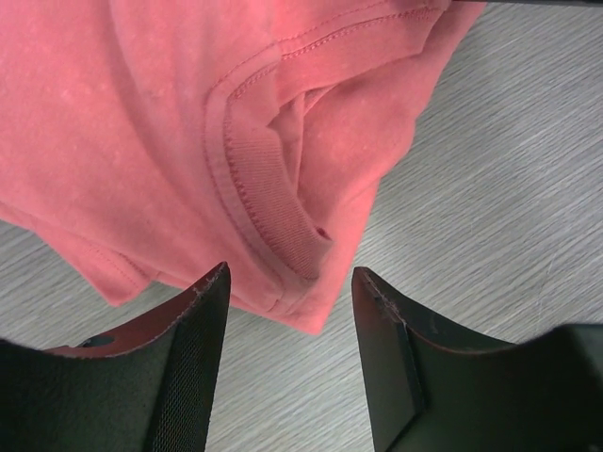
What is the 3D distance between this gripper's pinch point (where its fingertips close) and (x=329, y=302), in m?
0.046

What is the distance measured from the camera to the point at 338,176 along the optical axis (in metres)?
0.167

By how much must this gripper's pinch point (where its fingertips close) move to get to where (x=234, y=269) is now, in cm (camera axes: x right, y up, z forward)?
(-2.6, 0.0, 1.1)

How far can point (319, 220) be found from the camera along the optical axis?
0.554ft

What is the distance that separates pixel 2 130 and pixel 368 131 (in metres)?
0.152

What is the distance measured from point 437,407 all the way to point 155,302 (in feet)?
0.502

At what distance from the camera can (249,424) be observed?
195 millimetres

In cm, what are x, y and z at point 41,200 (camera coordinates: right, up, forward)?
(-11.1, 1.2, 15.5)

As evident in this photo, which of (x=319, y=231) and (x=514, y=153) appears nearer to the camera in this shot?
(x=319, y=231)

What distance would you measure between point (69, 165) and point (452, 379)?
16.5 centimetres

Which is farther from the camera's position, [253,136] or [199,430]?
[253,136]

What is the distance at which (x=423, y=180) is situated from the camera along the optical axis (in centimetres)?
19.9

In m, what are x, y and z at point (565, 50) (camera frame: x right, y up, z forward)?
(0.148, 0.100, 0.206)

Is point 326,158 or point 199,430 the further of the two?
point 326,158

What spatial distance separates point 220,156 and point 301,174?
5.7 centimetres

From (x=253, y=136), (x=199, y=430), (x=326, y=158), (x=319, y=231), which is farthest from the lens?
(x=326, y=158)

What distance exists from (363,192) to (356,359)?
0.093 meters

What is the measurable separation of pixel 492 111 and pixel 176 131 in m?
0.169

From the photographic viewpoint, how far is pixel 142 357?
2.47 inches

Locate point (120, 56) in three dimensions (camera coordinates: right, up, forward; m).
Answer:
(-0.076, 0.071, 0.152)

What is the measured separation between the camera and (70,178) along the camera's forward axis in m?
0.156

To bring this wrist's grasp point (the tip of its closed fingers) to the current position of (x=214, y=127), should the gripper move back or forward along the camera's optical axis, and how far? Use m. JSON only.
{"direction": "back", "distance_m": 0.032}

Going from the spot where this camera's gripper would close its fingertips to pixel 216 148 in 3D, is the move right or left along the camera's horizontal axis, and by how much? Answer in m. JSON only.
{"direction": "left", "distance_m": 0.024}

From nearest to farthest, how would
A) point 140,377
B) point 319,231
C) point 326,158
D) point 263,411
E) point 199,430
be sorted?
point 140,377 < point 199,430 < point 319,231 < point 326,158 < point 263,411

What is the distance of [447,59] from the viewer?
17.5cm

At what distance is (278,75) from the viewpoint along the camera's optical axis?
0.157 m

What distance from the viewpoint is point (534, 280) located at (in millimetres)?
215
